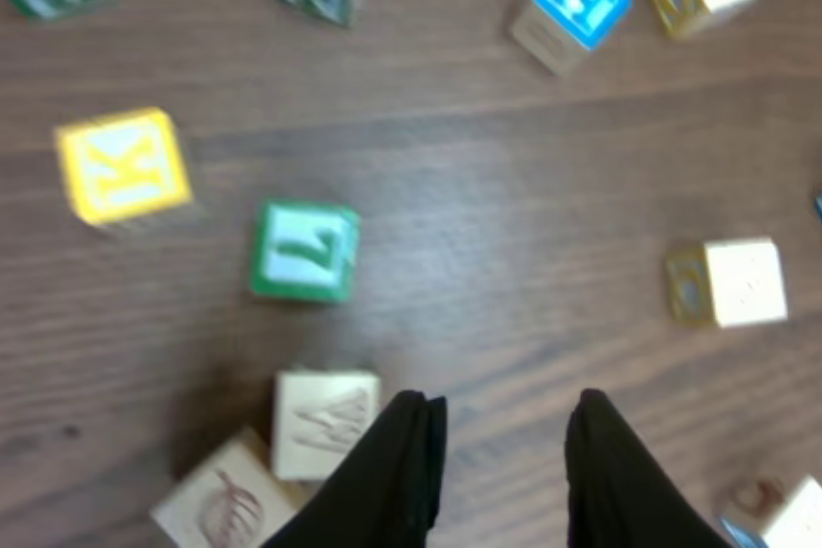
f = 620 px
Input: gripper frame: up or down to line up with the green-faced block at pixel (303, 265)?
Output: Down
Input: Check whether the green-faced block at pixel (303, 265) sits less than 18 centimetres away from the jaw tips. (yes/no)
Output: Yes
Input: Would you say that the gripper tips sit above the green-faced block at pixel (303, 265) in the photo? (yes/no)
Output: No
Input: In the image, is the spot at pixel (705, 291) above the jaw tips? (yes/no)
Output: Yes
